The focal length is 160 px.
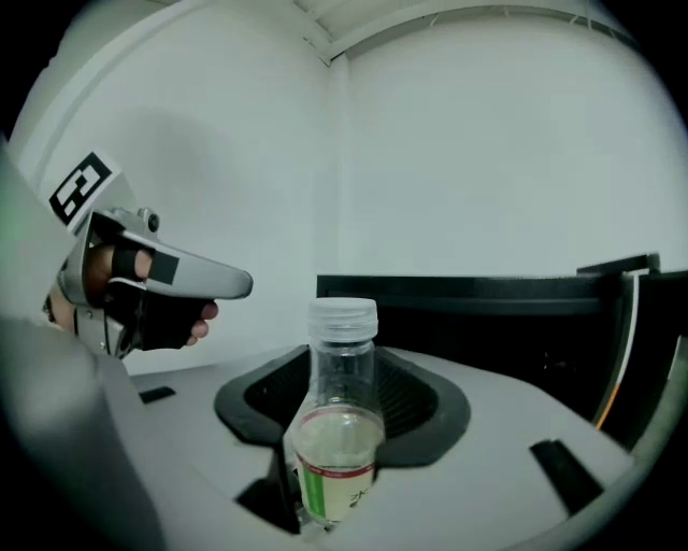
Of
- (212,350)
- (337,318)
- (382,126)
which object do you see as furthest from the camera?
(382,126)

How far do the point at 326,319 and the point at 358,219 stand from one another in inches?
22.43

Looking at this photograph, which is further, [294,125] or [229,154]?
[294,125]

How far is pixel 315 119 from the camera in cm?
67.5

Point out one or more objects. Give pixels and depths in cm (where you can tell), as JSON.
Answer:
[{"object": "clear bottle", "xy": [339, 441]}, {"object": "fridge", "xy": [484, 323], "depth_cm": 11.9}]

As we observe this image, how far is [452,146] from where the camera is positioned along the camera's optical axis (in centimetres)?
39.9

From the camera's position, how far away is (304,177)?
2.088 feet

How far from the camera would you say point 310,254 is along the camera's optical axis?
655 millimetres

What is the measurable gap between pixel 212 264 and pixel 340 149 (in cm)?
73.3

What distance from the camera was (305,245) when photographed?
642mm

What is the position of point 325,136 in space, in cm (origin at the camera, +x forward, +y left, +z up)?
(67.2, 8.8, 66.2)

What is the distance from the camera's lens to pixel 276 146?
52.0cm

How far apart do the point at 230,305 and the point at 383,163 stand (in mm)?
714

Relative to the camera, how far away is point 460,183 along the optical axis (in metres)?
0.393

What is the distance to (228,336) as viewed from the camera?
0.397m

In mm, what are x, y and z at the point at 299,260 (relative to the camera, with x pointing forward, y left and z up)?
(616, 169, 32)

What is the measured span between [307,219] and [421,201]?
43.8 cm

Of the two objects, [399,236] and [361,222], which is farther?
[361,222]
